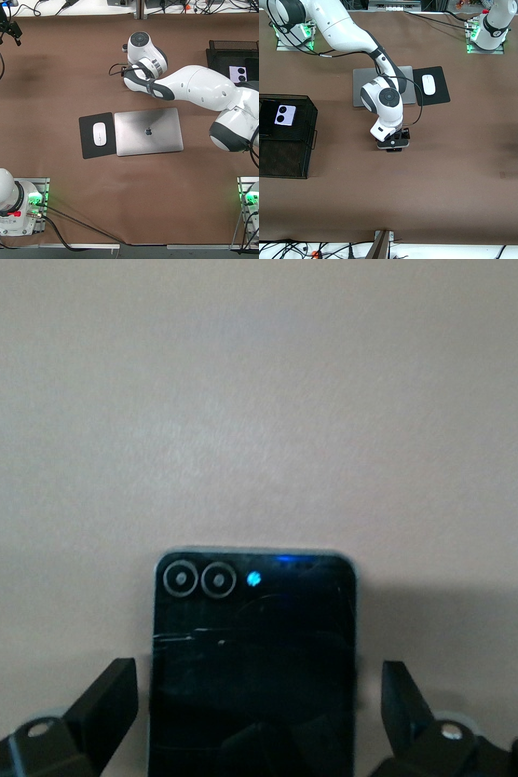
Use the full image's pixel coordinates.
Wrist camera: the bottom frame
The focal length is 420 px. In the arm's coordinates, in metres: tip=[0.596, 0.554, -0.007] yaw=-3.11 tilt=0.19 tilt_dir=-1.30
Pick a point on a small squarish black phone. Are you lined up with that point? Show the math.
Small squarish black phone: at (252, 664)
Where the gripper would land: (263, 671)
Offset right in the picture: about -0.003 m
Offset up in the picture: about 0.007 m
Picture right, in the arm's axes = (cos(yaw), sin(yaw)) = (cos(-3.11), sin(-3.11)) = (-1.000, -0.032)
Picture up, in the arm's axes = (-sin(yaw), cos(yaw)) = (0.032, -1.000)
Move = offset right * picture right + offset up * picture up = -0.003 * (-1.000, -0.032) + 0.007 * (0.032, -1.000) = (0.003, -0.007) m
Goal = tip + move = (0.596, 0.554) + (0.003, -0.007) = (0.599, 0.547) m
Length of the move = sqrt(0.003^2 + (-0.007)^2) = 0.008 m
Lined up (within 0.02 m)? 0.008 < 0.02, so yes
